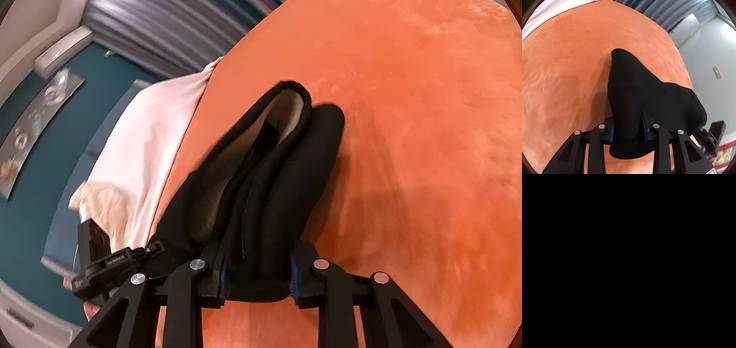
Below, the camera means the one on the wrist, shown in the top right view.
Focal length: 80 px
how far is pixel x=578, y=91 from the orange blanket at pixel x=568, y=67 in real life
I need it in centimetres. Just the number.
6.8

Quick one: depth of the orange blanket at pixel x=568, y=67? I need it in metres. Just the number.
0.153

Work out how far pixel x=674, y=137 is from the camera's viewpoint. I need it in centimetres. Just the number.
6.2

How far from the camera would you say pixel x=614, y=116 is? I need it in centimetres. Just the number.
9.8

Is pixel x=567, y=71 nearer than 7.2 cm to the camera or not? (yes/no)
No

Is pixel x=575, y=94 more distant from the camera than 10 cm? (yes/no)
Yes

